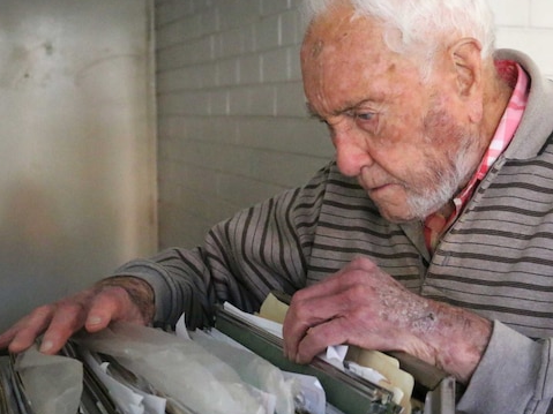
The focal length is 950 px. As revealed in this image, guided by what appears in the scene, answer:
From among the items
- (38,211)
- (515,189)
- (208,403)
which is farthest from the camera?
(38,211)

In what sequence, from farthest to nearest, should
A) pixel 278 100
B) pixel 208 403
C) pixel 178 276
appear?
pixel 278 100 > pixel 178 276 > pixel 208 403

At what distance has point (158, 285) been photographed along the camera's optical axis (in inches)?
59.1

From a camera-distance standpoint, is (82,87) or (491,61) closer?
(491,61)

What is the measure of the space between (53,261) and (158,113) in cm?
84

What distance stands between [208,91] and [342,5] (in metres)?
2.22

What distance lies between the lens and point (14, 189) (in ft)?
14.3

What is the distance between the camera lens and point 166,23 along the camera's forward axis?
4.16 metres

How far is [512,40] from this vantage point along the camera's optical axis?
208cm

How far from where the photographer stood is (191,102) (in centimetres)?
374

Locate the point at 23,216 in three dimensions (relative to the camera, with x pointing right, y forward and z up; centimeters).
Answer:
(-115, 439, -4)

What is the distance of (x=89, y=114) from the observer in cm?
444

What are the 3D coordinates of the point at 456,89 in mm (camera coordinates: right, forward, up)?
(254, 1337, 166)

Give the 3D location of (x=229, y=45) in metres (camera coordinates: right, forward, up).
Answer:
(-0.16, 3.16, 0.53)

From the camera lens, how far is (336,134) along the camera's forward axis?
1359 mm

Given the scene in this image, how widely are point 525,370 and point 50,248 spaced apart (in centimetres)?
368

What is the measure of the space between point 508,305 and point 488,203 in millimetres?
152

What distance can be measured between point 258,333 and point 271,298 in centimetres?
15

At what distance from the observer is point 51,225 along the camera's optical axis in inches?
174

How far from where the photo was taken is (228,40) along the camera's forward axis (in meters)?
3.18

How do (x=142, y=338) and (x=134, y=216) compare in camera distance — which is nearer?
(x=142, y=338)

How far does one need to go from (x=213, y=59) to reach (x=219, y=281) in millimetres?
1808

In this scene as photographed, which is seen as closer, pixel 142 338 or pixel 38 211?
pixel 142 338
